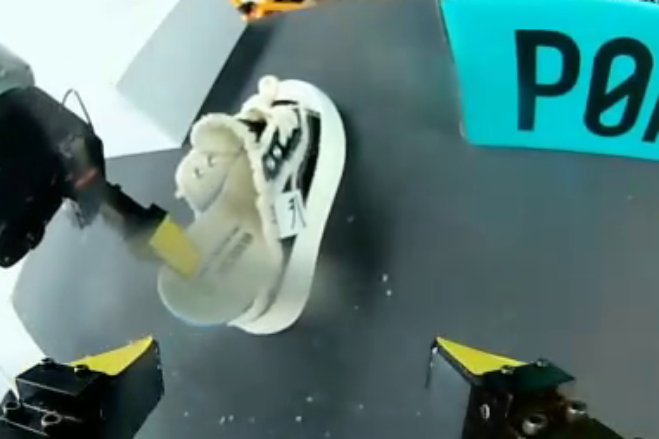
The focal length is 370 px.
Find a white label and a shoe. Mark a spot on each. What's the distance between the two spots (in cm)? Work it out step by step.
White label: at (289, 209), depth ≈ 28.5 cm
Shoe: at (258, 175), depth ≈ 26.5 cm
Gap in the image plane ≈ 3.3 cm
Depth gap = 28.5 - 26.5 = 2.0 cm
Distance = sqrt(gap in the image plane^2 + depth gap^2) = sqrt(3.3^2 + 2.0^2) = 3.9 cm
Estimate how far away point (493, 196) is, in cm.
27.0
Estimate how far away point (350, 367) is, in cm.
26.2
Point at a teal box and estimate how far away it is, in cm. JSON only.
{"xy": [582, 37], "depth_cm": 15.5}
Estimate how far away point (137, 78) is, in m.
0.426
